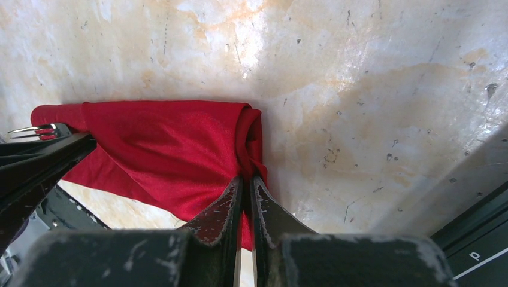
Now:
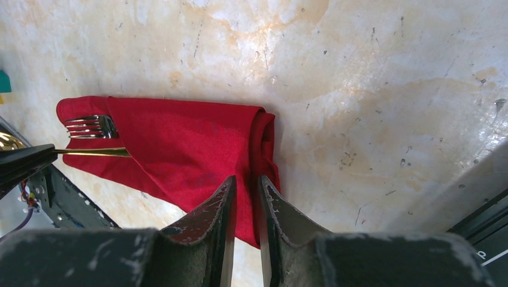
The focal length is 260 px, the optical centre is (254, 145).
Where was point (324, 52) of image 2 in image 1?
[298, 41]
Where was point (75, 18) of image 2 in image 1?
[39, 18]
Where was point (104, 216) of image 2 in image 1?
[97, 220]
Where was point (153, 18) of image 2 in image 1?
[117, 14]
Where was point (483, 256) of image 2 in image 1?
[477, 258]
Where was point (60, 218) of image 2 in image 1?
[55, 224]
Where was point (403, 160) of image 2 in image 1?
[389, 155]
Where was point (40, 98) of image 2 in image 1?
[18, 104]
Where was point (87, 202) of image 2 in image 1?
[79, 207]
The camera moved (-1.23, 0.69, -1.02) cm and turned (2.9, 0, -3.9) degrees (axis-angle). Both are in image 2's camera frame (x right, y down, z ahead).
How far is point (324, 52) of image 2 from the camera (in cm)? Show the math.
In image 1: (298, 41)
Lens distortion: small
Without the rotation = (298, 41) rotated by (-2.9, 0, 3.9) degrees = (304, 59)
Disparity in x = 304 − 324 = -20 px
Pixels from centre = 304 − 254 = 50 px
Depth = (focal length × move right − pixels from centre × move ahead) ÷ disparity = (260 × (-1.23) − 50 × (-1.02)) ÷ (-20) = (-319.8 − (-51)) ÷ (-20) = -268.8 ÷ (-20) = 13.4 cm
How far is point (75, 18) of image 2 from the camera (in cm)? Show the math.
In image 1: (39, 18)
Lens distortion: small
Without the rotation = (39, 18) rotated by (-2.9, 0, 3.9) degrees = (53, 20)
Disparity in x = 53 − 75 = -22 px
Pixels from centre = 53 − 254 = -201 px
Depth = (focal length × move right − pixels from centre × move ahead) ÷ disparity = (260 × (-1.23) − (-201) × (-1.02)) ÷ (-22) = (-319.8 − 205.02) ÷ (-22) = -524.82 ÷ (-22) = 23.9 cm
